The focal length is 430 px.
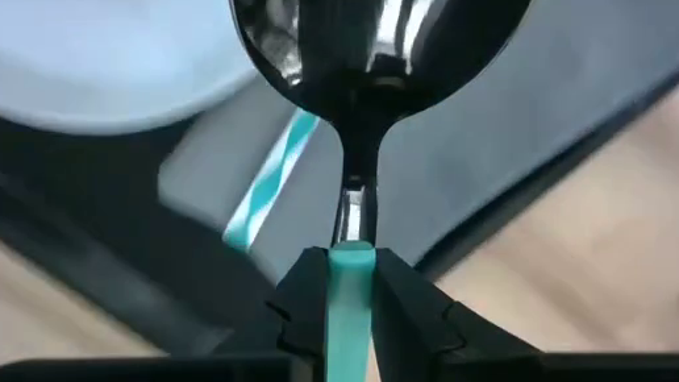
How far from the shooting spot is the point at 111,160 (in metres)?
0.228

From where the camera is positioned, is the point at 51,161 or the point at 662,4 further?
the point at 51,161

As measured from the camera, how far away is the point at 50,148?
0.753 ft

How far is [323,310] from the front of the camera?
7.5cm

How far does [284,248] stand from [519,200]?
0.119 meters

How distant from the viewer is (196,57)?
7.33 inches

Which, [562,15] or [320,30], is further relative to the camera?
[562,15]

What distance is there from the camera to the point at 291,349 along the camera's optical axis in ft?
0.195

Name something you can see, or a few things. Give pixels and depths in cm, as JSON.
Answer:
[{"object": "teal-handled fork", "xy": [273, 181], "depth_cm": 21.4}, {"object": "teal handle", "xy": [348, 260], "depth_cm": 9.6}, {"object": "spoon bowl", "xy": [384, 17], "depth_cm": 8.7}]

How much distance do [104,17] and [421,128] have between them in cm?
15.2

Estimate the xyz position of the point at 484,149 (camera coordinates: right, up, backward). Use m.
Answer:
(0.067, 0.019, -0.201)

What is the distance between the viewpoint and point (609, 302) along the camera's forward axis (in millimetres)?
228

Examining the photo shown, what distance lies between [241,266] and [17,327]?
193mm

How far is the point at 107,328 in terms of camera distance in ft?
0.932

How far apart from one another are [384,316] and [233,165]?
149mm

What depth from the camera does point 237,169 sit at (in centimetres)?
21.6

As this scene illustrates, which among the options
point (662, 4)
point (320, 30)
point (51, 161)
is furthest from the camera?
point (51, 161)

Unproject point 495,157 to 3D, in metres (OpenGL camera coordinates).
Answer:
(0.072, 0.015, -0.202)
